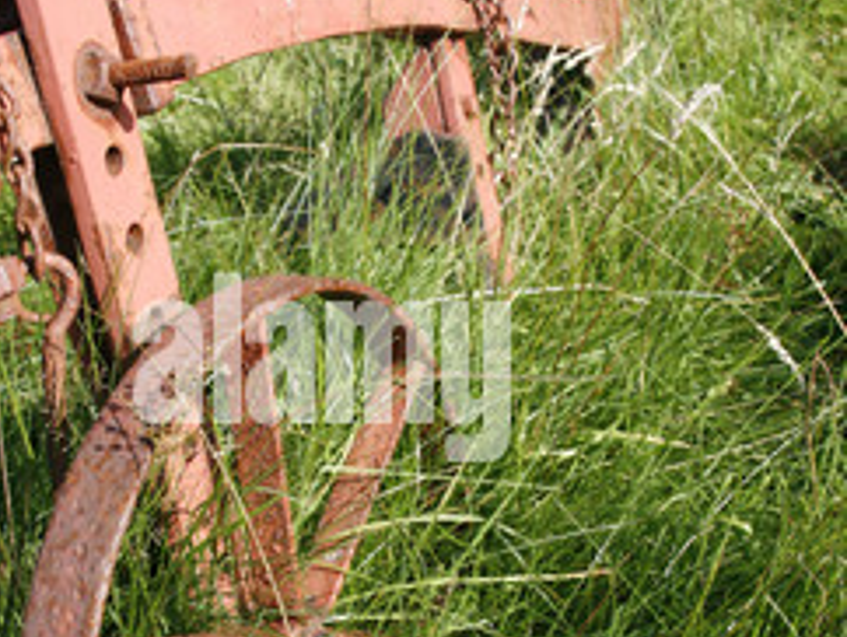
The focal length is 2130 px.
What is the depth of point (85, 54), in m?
1.22
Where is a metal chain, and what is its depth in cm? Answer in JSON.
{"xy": [33, 236], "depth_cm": 119.1}
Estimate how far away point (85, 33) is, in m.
1.23
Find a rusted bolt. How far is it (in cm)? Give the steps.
Position in the image: (124, 75)
Edge pixels: (75, 78), (194, 68)
Apparent span = sqrt((194 - 75)**2 + (78 - 68)**2) = 119 px
Physical span ~ 6.9 cm
Distance = focal length * physical span / apparent span = 2130 * 6.9 / 119 = 123.5 cm
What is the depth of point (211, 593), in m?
1.28
